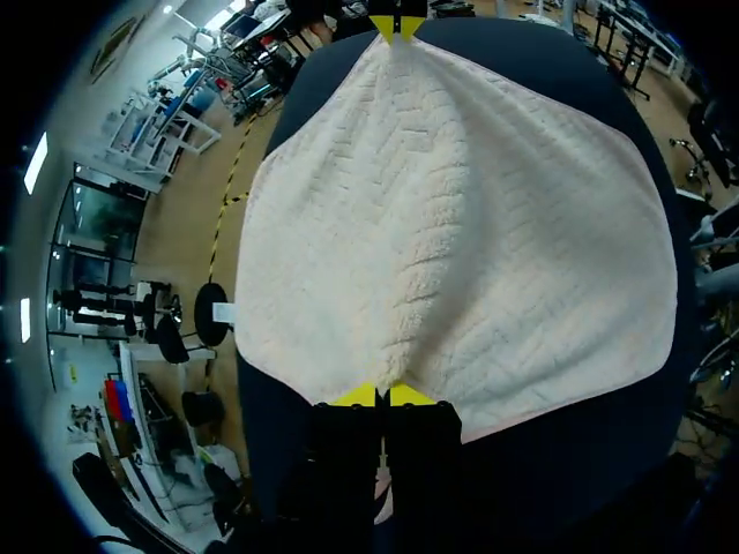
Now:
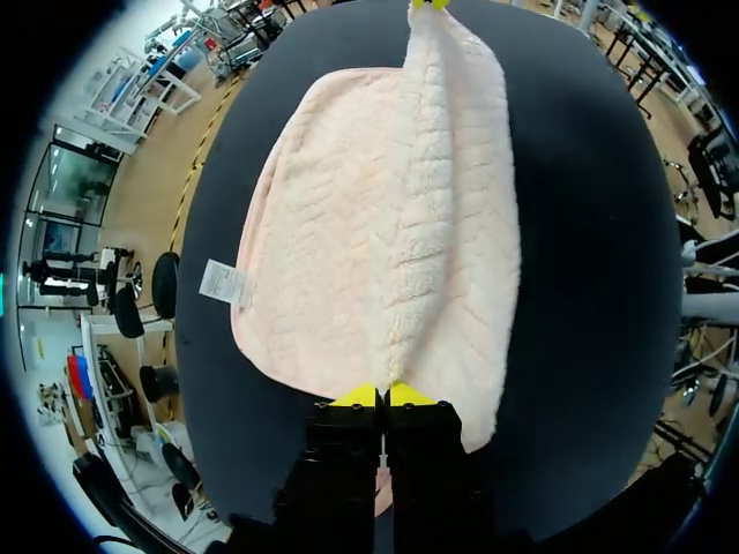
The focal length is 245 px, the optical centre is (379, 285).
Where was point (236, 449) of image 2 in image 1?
[296, 449]
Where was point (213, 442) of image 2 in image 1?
[271, 446]
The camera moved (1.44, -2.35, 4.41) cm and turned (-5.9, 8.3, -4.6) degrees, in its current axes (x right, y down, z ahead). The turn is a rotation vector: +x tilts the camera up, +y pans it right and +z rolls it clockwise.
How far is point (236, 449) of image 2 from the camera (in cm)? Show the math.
Same point in image 1: (296, 449)
Lens distortion: too large to triangulate
Depth by eye ≈ 21.3 cm
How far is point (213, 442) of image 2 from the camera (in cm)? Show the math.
Same point in image 1: (271, 446)
Lens distortion: too large to triangulate
Depth by eye ≈ 22.1 cm
